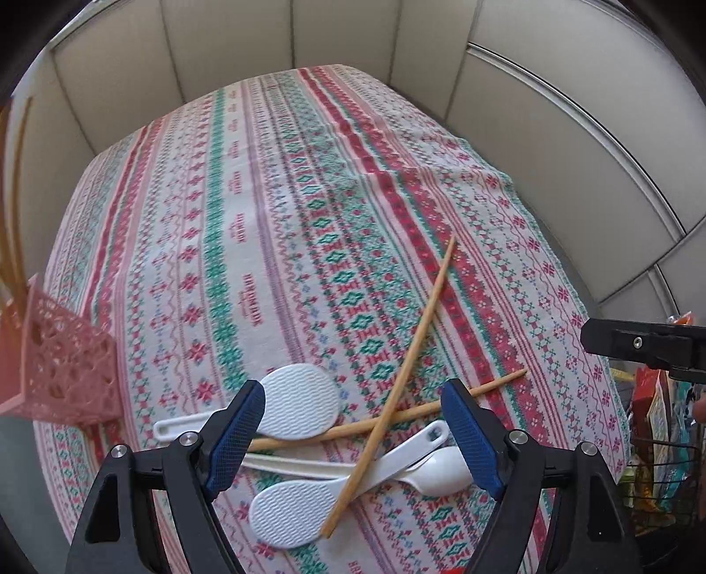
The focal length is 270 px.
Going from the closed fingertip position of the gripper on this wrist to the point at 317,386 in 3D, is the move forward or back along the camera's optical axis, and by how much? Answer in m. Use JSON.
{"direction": "forward", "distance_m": 0.032}

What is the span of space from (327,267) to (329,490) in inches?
6.04

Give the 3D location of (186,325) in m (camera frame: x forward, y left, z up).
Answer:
(0.174, 0.124, -0.011)

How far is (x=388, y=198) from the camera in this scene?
23.0cm

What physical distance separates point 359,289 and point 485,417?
13.1 centimetres

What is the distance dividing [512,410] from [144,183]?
0.456 meters

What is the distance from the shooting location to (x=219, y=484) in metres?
0.061

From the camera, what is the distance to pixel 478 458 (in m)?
0.073

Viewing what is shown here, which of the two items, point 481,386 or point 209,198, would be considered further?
point 209,198

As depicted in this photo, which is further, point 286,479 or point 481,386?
point 481,386

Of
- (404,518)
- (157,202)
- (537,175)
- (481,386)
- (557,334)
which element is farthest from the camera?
(537,175)

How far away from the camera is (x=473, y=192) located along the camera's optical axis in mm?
245

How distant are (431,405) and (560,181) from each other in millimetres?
663

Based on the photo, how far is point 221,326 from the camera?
0.176 metres

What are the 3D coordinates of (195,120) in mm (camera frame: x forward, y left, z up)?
(300, 254, 303)

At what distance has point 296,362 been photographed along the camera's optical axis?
17.1cm

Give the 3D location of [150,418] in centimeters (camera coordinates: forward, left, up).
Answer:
(14.4, 14.7, -7.9)

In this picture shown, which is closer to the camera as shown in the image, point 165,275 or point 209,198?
point 165,275

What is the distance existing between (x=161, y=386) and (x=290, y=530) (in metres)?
0.133

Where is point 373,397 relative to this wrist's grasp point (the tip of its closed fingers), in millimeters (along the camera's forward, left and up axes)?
(36, -12, -21)

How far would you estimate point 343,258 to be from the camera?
0.205 m

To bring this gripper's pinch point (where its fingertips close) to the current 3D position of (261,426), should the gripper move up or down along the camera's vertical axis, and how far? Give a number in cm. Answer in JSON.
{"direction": "down", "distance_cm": 3.7}

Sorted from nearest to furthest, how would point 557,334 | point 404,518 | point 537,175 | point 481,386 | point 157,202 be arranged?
point 404,518 < point 481,386 < point 557,334 < point 157,202 < point 537,175

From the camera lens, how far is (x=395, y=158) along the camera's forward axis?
0.868ft

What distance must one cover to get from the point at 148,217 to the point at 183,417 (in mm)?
216

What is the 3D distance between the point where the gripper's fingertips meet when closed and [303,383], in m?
0.044

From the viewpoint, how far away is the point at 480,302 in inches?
7.80
